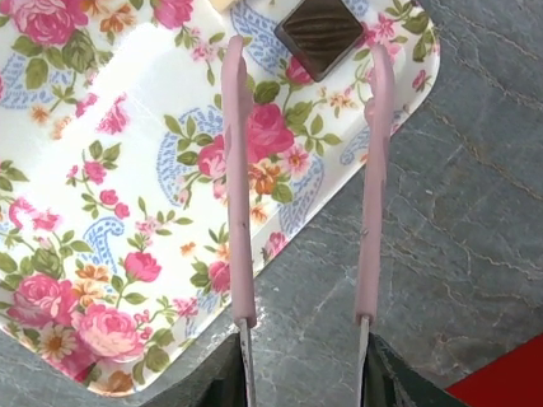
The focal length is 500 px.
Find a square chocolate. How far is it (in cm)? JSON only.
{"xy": [321, 31], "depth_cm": 18.4}
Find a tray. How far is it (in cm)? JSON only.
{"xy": [64, 85], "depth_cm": 19.5}
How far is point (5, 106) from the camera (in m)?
0.20
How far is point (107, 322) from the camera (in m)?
0.23
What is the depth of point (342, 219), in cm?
22.4
